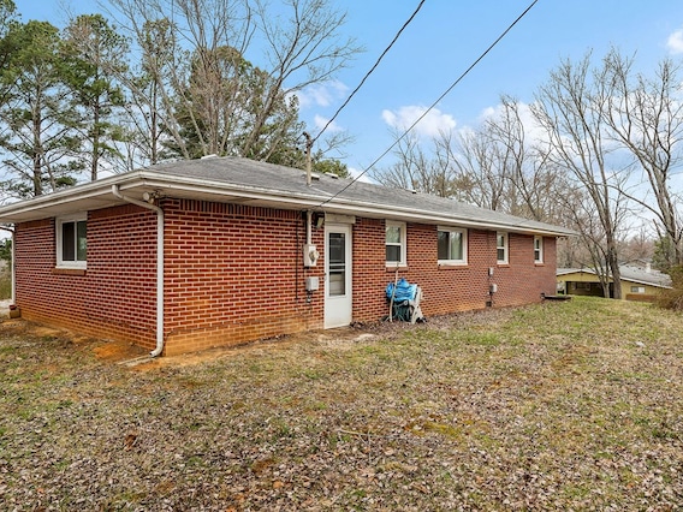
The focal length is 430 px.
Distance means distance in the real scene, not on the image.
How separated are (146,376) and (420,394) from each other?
3.12 meters

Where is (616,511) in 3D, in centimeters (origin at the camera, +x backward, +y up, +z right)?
(-240, -144, 155)

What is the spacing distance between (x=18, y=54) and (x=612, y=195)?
101ft

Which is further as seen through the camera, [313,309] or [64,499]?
[313,309]

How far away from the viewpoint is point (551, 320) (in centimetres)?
969

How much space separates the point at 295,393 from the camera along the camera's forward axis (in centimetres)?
436

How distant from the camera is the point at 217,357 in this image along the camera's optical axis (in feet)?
19.0

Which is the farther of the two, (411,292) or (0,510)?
(411,292)

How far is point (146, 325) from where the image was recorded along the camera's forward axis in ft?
20.1

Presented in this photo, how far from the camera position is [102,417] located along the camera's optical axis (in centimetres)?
372

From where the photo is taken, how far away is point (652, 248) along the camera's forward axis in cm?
4011

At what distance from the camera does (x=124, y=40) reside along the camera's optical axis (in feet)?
58.7

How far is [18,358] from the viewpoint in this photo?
19.0 feet

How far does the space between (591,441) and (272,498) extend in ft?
8.04

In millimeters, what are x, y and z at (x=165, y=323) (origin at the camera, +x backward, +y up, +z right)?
(-5845, -937, -2429)

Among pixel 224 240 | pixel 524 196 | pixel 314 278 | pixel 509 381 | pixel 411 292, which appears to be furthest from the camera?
pixel 524 196

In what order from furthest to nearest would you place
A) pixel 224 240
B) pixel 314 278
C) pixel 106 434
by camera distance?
1. pixel 314 278
2. pixel 224 240
3. pixel 106 434

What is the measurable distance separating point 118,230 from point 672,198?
82.9 ft

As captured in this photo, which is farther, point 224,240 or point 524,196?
point 524,196

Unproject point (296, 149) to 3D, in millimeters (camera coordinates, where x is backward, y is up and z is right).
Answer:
(-21706, 5430, -2309)

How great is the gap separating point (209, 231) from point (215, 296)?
3.21 ft

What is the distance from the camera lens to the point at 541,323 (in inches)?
359

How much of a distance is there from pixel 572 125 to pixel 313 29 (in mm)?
16247
